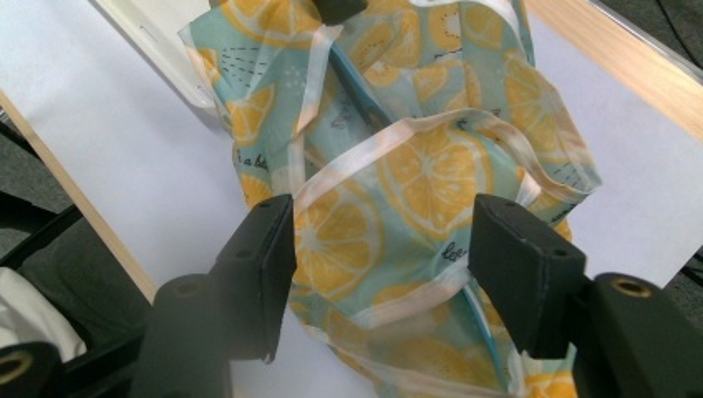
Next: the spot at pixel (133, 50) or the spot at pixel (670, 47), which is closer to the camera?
the spot at pixel (133, 50)
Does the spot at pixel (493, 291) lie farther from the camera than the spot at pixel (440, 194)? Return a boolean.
false
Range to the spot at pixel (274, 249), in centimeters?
7.8cm
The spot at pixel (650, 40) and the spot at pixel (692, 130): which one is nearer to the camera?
the spot at pixel (692, 130)
